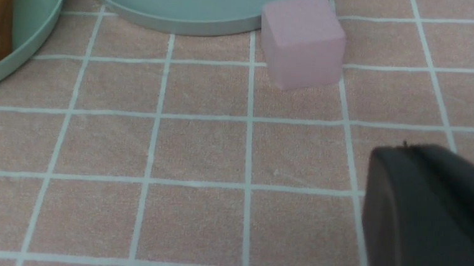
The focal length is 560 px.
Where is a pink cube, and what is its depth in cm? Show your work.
Position in the image: (303, 36)
Endpoints: (262, 48), (345, 36)
Size in pixels = sqrt((345 - 262)^2 + (48 - 36)^2) = 84 px
Actual size: about 4.4 cm
Distance = focal length * actual size / size in pixels = 560 * 4.4 / 84 = 29.3 cm
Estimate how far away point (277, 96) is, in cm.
29.8
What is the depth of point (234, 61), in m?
0.318
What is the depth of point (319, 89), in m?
0.299
